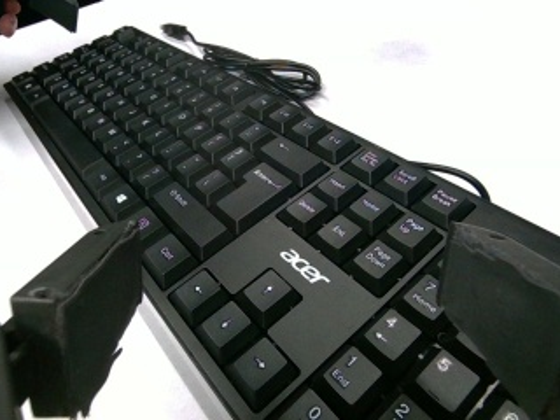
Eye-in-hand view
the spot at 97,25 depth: 16.5 inches.
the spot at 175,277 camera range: 6.0 inches.
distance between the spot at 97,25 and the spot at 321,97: 12.4 inches.
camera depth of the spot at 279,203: 6.8 inches.
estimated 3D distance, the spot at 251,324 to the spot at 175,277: 1.6 inches.
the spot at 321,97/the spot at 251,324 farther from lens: The spot at 321,97.
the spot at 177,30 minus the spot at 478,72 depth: 4.0 inches.
